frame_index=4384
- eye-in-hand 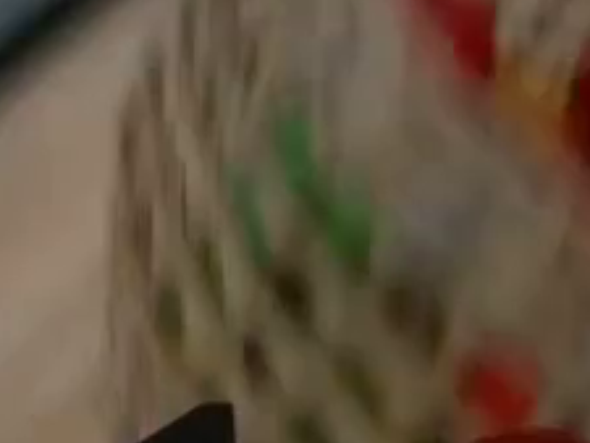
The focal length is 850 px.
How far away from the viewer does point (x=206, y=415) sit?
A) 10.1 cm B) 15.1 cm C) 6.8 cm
A) 10.1 cm
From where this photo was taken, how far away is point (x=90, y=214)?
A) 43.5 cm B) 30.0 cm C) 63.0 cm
A) 43.5 cm
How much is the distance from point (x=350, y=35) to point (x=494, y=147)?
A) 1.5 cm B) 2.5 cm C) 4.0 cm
C) 4.0 cm
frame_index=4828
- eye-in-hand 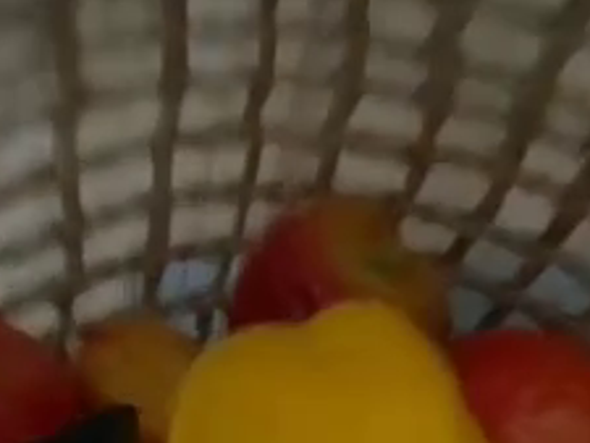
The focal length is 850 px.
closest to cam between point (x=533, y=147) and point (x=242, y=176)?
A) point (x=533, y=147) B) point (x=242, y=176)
A) point (x=533, y=147)
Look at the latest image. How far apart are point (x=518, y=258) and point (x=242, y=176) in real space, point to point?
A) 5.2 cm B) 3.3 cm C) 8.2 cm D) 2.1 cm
C) 8.2 cm
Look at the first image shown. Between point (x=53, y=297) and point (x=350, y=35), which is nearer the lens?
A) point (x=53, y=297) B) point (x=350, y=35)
B) point (x=350, y=35)
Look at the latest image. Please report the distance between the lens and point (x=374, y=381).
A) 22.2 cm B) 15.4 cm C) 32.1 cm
B) 15.4 cm
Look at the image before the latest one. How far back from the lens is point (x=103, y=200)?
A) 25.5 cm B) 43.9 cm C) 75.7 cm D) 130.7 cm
B) 43.9 cm
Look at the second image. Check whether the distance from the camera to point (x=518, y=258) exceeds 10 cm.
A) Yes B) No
A) Yes
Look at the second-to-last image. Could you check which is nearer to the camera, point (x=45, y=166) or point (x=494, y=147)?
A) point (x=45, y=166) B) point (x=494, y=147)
B) point (x=494, y=147)
